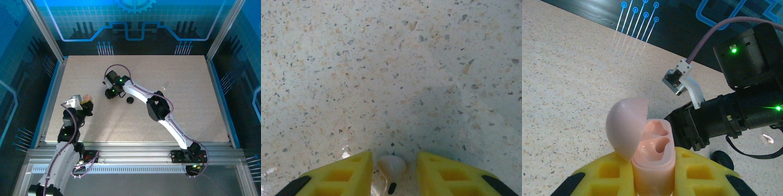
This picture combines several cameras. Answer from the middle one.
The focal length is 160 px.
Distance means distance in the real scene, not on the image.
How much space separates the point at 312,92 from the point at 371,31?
0.193 feet

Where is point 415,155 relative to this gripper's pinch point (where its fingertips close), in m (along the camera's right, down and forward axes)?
(0.013, -0.001, 0.002)

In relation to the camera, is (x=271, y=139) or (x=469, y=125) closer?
(x=469, y=125)

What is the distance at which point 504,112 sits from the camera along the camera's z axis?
3.30 inches

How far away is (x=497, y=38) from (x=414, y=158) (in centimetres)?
8.2

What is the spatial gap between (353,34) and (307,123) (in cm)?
7.0

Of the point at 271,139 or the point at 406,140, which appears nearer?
the point at 406,140

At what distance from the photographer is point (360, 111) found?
0.342ft

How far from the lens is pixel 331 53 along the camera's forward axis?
0.111m

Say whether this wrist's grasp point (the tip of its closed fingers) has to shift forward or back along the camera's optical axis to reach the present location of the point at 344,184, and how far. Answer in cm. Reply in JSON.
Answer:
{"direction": "back", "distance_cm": 3.5}

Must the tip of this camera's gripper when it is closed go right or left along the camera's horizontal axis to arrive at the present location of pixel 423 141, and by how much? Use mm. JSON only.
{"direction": "right", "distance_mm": 17}

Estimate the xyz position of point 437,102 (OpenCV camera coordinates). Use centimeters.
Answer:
(2.6, 0.2, 9.2)

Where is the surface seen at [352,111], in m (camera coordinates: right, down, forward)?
(-0.026, 0.007, 0.106)

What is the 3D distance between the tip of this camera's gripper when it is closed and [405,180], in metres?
0.016

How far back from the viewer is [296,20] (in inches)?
4.69

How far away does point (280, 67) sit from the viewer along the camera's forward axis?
122 mm

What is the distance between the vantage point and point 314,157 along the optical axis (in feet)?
0.368

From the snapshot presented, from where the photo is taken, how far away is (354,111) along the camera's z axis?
0.105m

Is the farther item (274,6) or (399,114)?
(274,6)

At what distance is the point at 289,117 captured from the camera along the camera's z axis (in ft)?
0.389

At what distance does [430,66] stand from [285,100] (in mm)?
108

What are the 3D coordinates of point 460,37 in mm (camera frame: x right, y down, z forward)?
(39, -35, 90)

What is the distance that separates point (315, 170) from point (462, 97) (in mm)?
81

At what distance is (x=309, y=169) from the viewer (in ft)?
0.370

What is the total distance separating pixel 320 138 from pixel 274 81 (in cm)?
6.0
